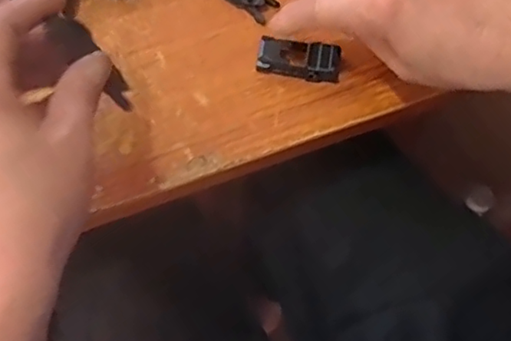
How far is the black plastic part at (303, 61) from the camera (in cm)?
39.9
